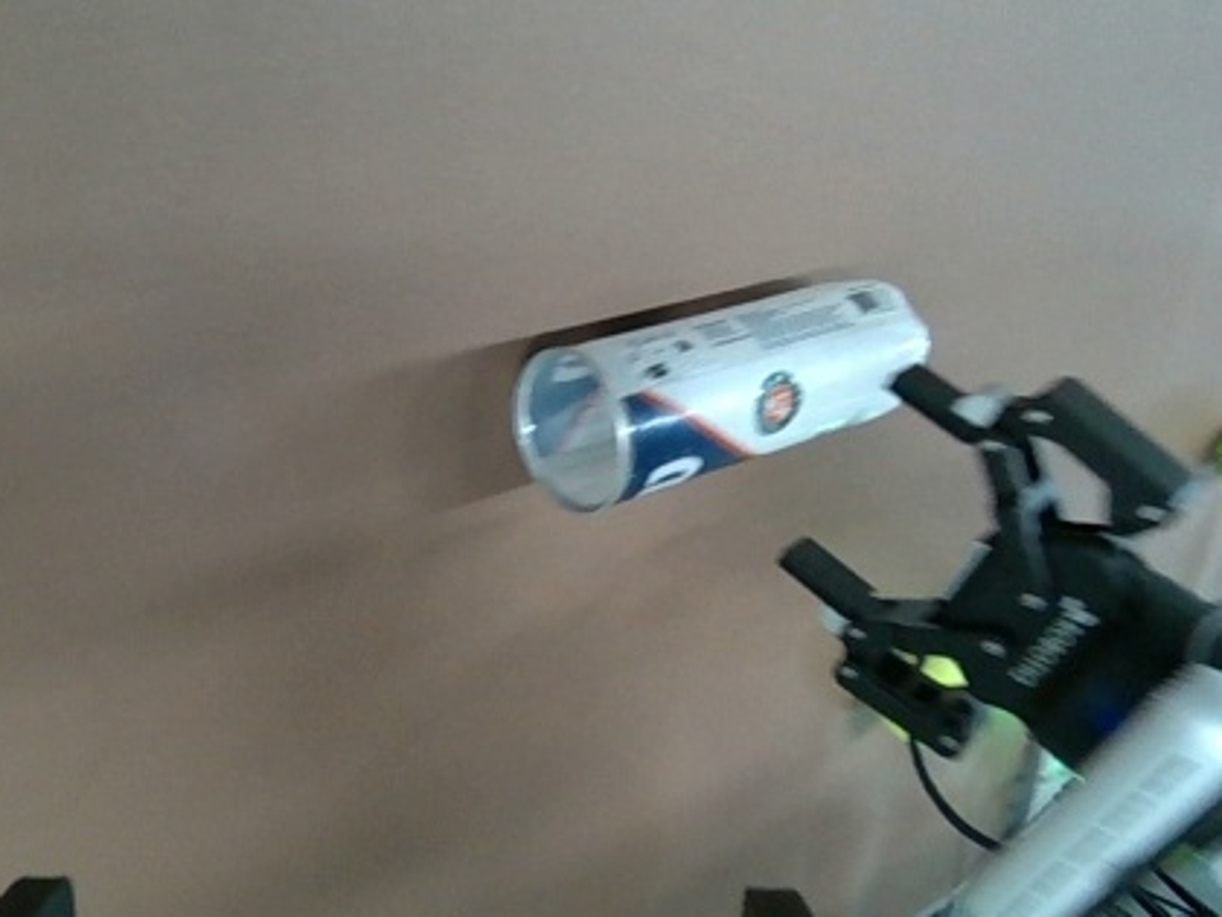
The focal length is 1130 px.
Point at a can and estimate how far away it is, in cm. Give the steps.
Location: (635, 411)
Opposite edges: (705, 314), (739, 462)
Apparent size = √((739 − 705)² + (462 − 314)²) = 152 px
Physical size ≈ 7.0 cm
Depth = focal length × physical size / apparent size = 1130 × 7.0 / 152 = 52.0 cm
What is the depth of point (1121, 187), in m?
0.747
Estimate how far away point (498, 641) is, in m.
0.581
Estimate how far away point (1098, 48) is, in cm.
66.8
